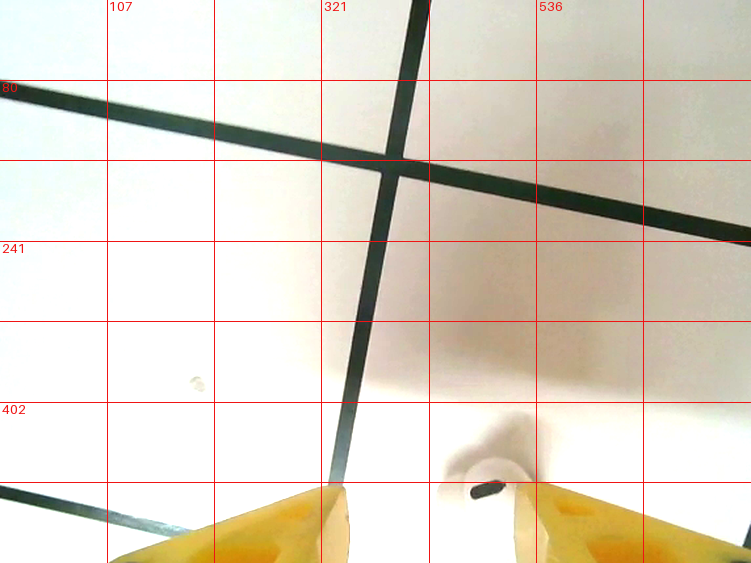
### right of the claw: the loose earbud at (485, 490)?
yep

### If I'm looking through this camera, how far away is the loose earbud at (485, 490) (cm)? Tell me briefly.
From the lens, the loose earbud at (485, 490) is about 11.2 cm away.

